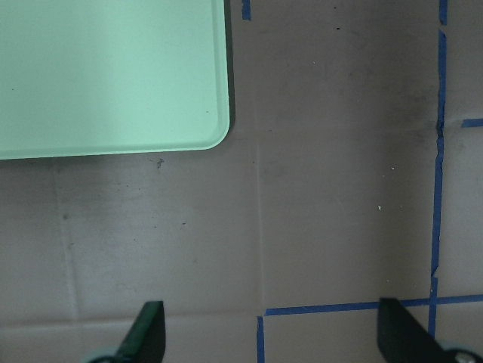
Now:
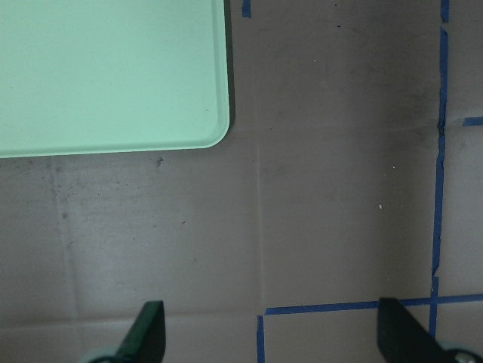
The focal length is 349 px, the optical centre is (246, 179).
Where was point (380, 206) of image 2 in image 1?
[379, 207]
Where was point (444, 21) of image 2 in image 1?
[442, 23]
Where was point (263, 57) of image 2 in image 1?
[262, 59]
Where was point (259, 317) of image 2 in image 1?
[259, 318]
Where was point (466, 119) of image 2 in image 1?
[464, 120]
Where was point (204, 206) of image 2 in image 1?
[204, 207]
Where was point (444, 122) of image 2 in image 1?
[443, 124]
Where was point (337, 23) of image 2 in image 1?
[336, 26]
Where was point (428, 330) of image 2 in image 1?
[427, 330]
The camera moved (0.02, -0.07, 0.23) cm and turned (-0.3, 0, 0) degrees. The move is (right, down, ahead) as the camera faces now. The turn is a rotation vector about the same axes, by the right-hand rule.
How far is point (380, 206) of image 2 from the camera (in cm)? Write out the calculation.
Same point in image 1: (379, 207)
Lens distortion: small
With the camera's turn undone = (379, 207) rotated by (0.3, 0, 0) degrees = (379, 205)
Parallax in x = 379 - 380 = -1 px, too small to triangulate
Depth by eye ≈ 45.1 cm
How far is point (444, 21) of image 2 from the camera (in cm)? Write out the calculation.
Same point in image 1: (442, 23)
Lens distortion: small
With the camera's turn undone = (442, 23) rotated by (0.3, 0, 0) degrees = (442, 21)
Parallax in x = 442 - 444 = -2 px, too small to triangulate
Depth by eye ≈ 41.6 cm
